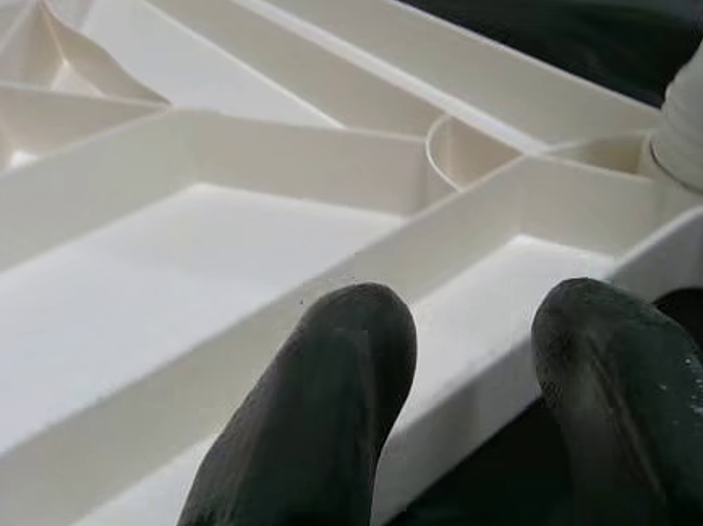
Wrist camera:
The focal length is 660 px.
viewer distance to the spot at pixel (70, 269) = 20.0 cm.
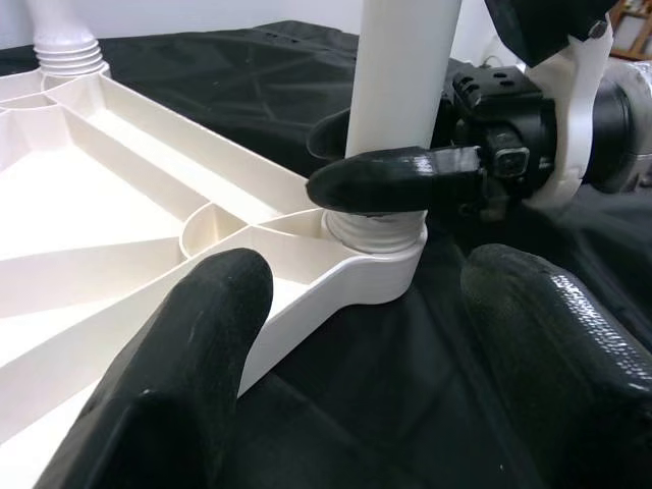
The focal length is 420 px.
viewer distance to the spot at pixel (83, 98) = 30.7 cm.
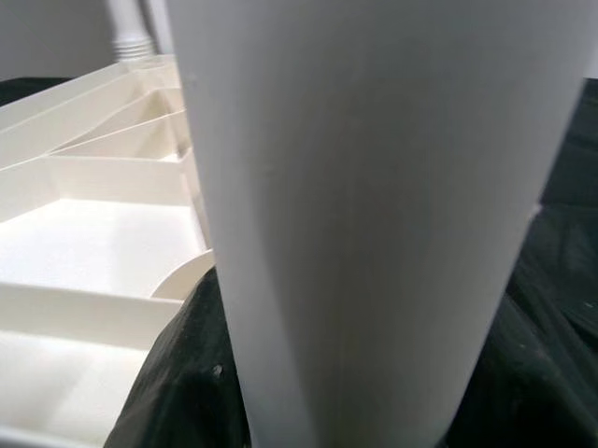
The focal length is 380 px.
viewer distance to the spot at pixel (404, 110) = 4.4 cm.
